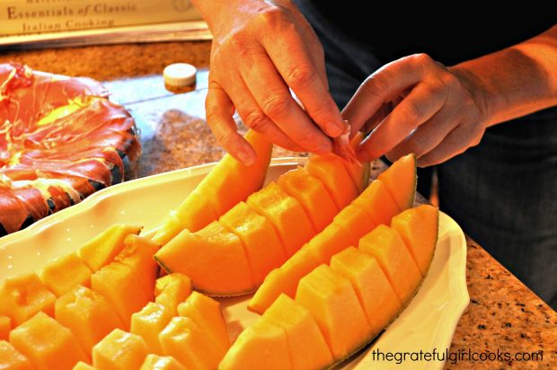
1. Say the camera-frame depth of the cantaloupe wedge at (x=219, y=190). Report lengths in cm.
67.2 cm
